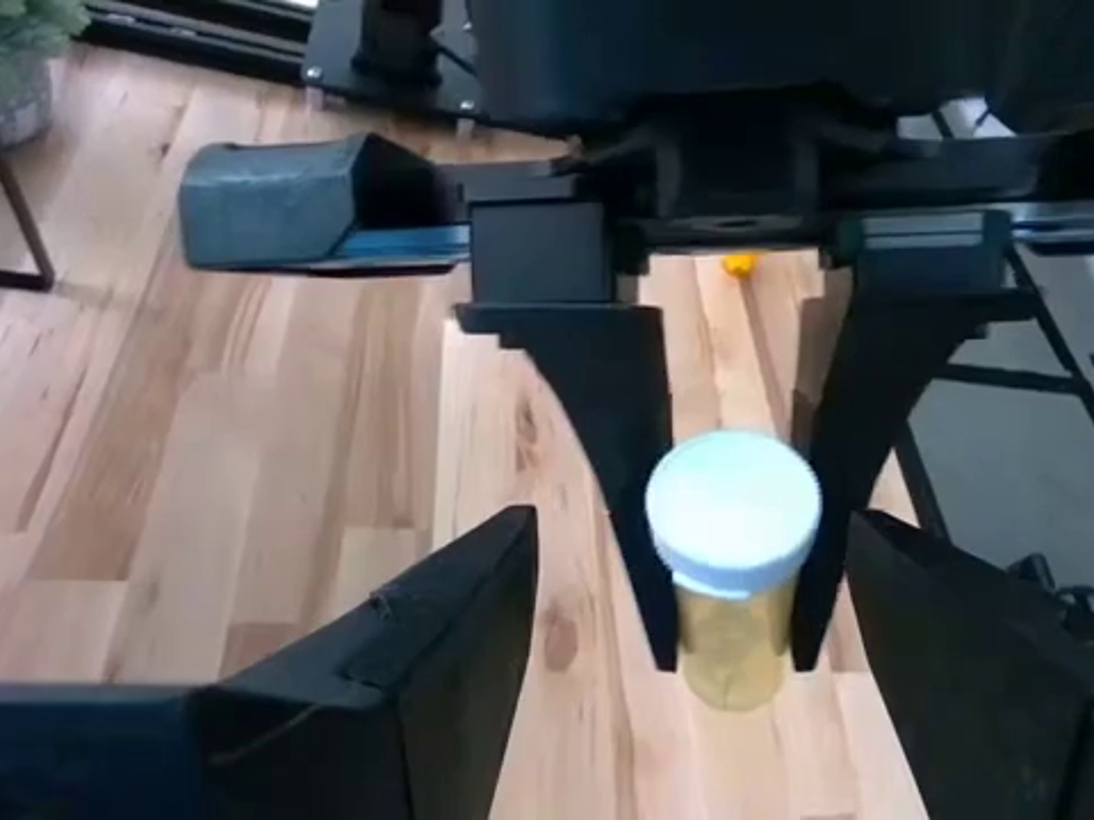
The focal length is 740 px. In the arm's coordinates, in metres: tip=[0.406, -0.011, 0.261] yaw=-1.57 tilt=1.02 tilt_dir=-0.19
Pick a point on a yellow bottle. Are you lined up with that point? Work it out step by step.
Yellow bottle: pixel (732, 577)
Where the gripper would land if it went straight down: (708, 544)
Error right in the image ≈ 0.003 m
Error up in the image ≈ -0.005 m
Image right, in the arm's axes = (cos(yaw), sin(yaw)) = (cos(-1.57), sin(-1.57)) = (0.001, -1.000)
Image up, in the arm's axes = (-sin(yaw), cos(yaw)) = (1.000, 0.001)
Move = error right * image right + error up * image up = 0.003 * (0.001, -1.000) + (-0.005) * (1.000, 0.001) = (-0.005, -0.003) m
New position = tip + move = (0.406, -0.011) + (-0.005, -0.003) = (0.401, -0.014) m
Distance to move = sqrt((-0.005)^2 + (-0.003)^2) = 0.006 m
Lined up (within 0.02 m)? 0.006 < 0.02, so yes
